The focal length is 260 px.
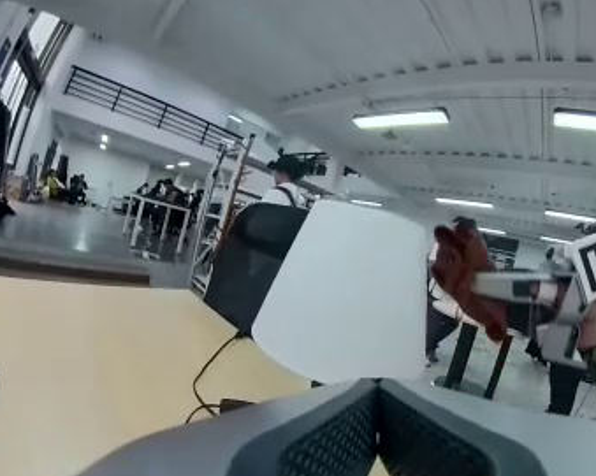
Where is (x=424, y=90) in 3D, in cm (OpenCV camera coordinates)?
(114.1, -145.8, 217.9)

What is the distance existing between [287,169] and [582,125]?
2388 millimetres

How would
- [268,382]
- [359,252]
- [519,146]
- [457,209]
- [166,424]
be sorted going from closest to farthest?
[359,252] → [166,424] → [268,382] → [519,146] → [457,209]

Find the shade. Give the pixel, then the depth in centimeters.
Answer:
(350, 292), 24.8 centimeters

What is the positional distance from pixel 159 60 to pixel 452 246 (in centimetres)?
382.2

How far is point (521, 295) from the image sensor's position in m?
0.211

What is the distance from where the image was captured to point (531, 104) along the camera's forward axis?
1.787 m

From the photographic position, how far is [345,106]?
10.918 ft

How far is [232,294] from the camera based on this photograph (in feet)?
2.977

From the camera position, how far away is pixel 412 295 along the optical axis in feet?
0.836

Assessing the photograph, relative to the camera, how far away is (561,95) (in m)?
1.455

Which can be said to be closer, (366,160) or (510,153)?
(510,153)

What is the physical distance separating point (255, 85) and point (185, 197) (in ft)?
6.604

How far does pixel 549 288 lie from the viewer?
0.637 feet

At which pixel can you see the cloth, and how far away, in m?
[466, 285], 0.258 m

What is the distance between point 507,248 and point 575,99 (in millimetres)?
3296

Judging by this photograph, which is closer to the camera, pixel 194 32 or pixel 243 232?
pixel 243 232

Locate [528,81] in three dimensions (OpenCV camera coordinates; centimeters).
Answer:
(171.9, -130.3, 141.7)

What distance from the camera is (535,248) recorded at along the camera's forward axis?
139.05 inches
